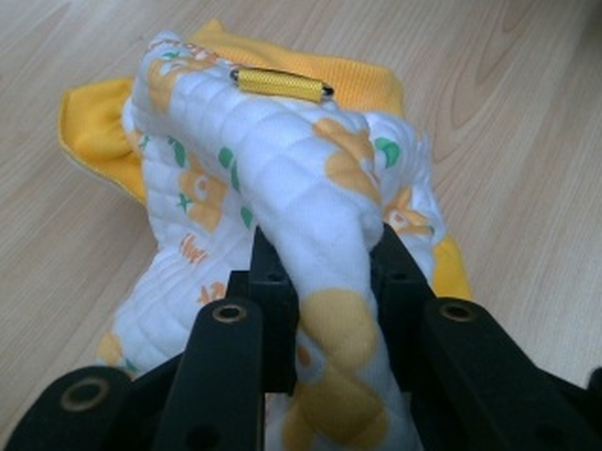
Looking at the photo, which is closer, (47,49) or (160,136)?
(160,136)

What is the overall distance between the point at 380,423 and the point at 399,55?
25.5 centimetres

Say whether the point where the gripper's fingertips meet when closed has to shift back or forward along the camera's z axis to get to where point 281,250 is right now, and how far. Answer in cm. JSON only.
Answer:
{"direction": "back", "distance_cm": 2.9}

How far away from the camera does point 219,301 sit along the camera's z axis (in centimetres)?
7.5

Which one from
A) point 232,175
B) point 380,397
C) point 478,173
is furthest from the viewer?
point 478,173

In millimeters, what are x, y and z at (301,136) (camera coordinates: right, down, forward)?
(0, -20, 92)

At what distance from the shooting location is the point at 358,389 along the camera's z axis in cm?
7.5

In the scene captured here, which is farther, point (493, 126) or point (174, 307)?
point (493, 126)

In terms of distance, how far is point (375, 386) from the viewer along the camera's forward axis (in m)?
0.076

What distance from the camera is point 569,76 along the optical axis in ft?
0.906

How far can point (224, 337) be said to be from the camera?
6.6cm

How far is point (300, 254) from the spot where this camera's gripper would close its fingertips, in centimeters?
3.2

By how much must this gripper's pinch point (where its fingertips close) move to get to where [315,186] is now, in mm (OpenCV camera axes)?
(0, -16, -28)

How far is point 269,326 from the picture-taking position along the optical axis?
0.262 ft

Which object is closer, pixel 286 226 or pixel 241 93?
pixel 286 226

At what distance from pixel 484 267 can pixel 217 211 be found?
6.51 inches

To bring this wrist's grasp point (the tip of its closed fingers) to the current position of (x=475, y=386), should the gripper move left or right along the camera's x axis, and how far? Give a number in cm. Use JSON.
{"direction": "right", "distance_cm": 2.0}

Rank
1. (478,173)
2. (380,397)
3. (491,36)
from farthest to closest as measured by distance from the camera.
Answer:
1. (491,36)
2. (478,173)
3. (380,397)

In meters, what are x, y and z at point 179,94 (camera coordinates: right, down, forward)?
(-0.035, -0.037, 0.115)

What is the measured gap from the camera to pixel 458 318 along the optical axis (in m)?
0.072

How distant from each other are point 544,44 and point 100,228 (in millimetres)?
312

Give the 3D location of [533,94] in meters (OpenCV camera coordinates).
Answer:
(0.150, -0.085, 0.271)

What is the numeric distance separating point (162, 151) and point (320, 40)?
0.170m

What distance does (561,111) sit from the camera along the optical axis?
0.878 ft

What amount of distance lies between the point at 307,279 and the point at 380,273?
0.60 inches

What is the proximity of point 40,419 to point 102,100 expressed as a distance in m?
0.165

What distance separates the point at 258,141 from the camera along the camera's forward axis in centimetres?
9.3
